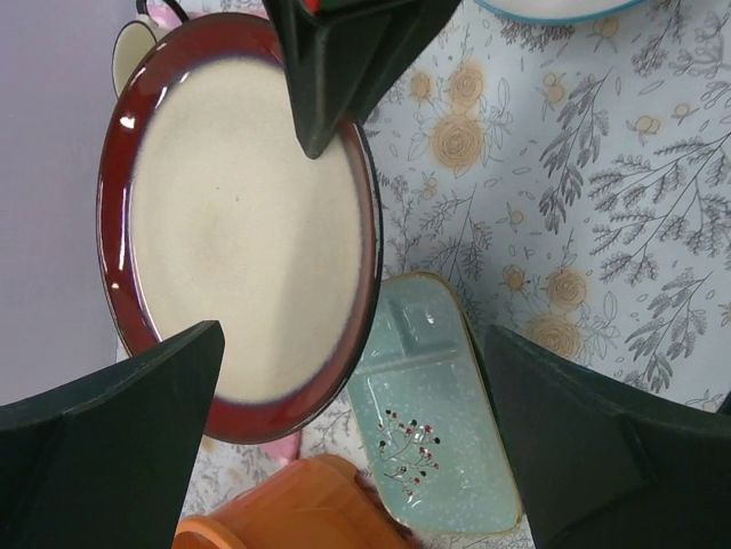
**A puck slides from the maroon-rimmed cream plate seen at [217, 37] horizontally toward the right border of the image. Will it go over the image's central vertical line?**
Yes

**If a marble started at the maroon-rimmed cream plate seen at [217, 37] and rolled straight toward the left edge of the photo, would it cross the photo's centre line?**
No

